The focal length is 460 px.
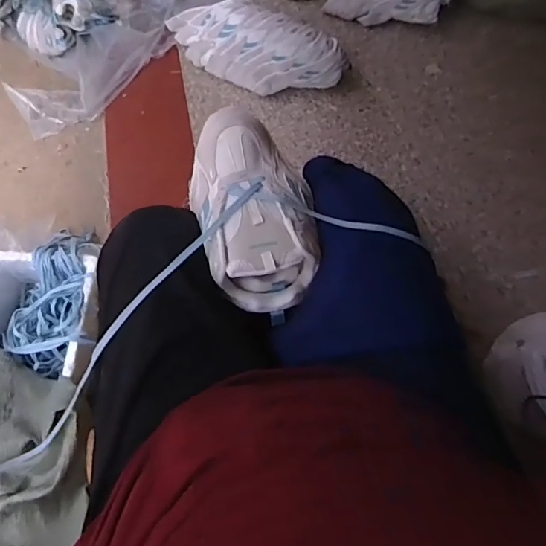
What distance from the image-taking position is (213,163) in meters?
0.53

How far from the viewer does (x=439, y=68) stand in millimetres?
1177

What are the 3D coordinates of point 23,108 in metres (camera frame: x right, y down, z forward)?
(-0.639, -0.422, 1.034)

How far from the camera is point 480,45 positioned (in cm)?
120.9

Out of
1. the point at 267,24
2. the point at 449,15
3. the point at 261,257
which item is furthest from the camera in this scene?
the point at 449,15

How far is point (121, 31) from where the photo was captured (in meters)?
1.10

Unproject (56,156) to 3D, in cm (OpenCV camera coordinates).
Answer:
(-54.4, -29.2, 104.4)

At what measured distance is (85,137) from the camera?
1.05 m

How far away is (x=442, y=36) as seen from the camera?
121.5cm

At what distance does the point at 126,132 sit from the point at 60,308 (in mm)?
471

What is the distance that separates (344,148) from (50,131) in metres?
0.73

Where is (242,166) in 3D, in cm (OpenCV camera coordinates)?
(-3.8, -12.5, 52.3)

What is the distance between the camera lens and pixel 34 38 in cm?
107.8

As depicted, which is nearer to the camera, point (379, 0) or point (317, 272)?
point (317, 272)

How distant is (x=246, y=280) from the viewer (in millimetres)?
536

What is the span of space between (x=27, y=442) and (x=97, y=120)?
29.59 inches

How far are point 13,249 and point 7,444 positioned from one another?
1.120 feet

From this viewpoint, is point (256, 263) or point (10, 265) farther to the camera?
point (10, 265)

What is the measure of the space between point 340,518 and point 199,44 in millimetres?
1071

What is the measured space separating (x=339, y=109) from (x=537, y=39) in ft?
1.73

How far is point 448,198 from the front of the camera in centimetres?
105.0

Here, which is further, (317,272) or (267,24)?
(267,24)

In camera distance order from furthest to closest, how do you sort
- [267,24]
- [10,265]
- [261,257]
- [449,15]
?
[449,15] > [267,24] > [10,265] > [261,257]
